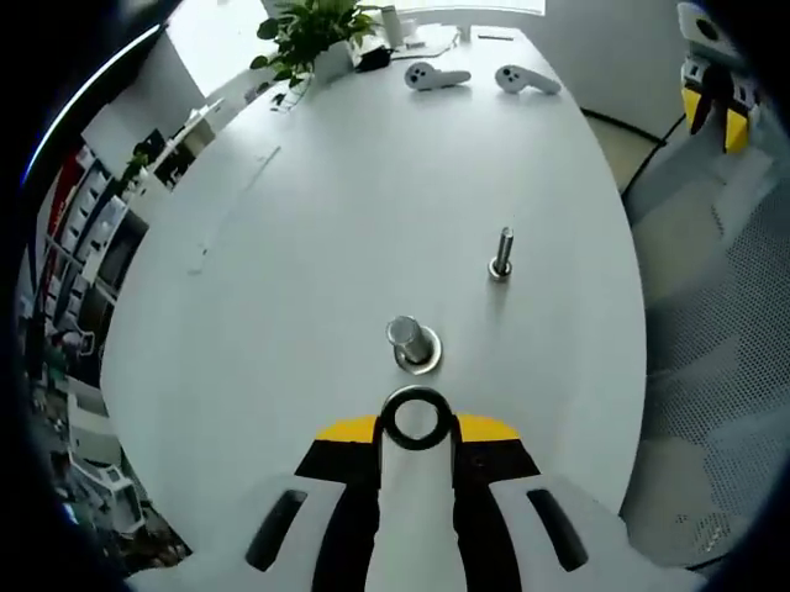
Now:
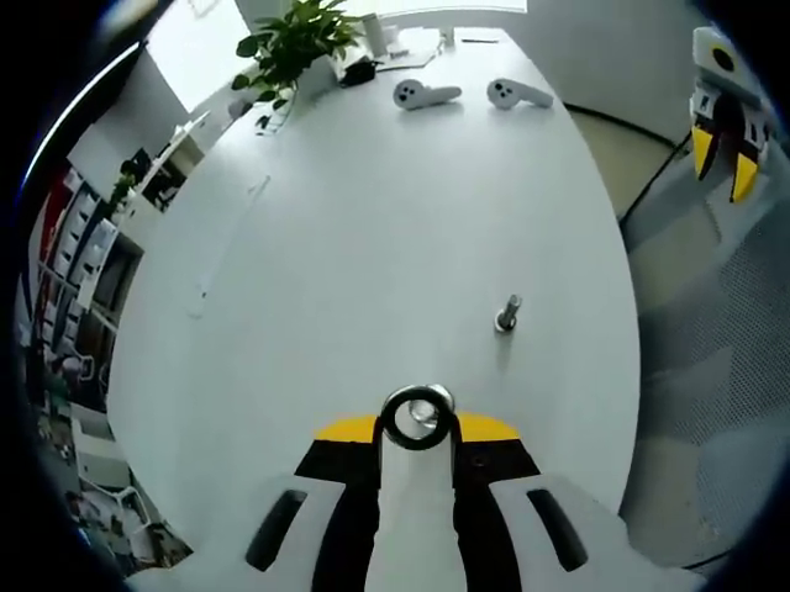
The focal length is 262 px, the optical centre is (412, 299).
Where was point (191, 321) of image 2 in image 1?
[189, 278]
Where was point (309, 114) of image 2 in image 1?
[323, 94]
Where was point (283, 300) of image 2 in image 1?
[280, 253]
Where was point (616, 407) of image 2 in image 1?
[620, 377]
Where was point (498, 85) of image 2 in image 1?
[506, 71]
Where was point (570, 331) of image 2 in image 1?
[570, 291]
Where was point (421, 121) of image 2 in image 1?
[431, 101]
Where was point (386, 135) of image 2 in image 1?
[396, 111]
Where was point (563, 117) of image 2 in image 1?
[570, 104]
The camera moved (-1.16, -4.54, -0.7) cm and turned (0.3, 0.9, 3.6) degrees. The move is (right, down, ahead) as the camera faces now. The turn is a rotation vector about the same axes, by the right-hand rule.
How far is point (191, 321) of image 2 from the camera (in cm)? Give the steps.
Match in image 1: (189, 278)
Lens distortion: too large to triangulate
Depth: about 31.9 cm
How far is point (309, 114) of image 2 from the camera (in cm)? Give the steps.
Match in image 1: (323, 94)
Lens distortion: too large to triangulate
Depth: about 51.8 cm
